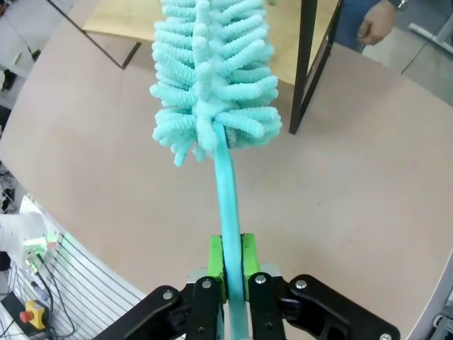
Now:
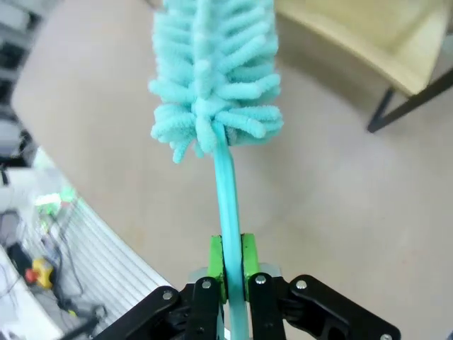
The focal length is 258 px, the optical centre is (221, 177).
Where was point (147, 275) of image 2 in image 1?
[131, 302]
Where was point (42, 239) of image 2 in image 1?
[33, 282]
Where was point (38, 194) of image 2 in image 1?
[26, 236]
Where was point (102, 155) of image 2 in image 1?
[83, 192]
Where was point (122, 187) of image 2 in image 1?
[101, 216]
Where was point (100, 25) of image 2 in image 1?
[74, 82]
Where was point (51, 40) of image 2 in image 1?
[31, 97]
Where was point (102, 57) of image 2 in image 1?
[77, 109]
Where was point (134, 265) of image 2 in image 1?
[119, 295]
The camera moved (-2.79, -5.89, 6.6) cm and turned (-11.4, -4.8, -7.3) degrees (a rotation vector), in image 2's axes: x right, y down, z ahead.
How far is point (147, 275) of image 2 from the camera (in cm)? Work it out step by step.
In image 1: (131, 302)
Lens distortion: too large to triangulate
Depth ≈ 50.9 cm
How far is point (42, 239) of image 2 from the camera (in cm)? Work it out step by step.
In image 1: (33, 282)
Lens distortion: too large to triangulate
Depth ≈ 62.3 cm
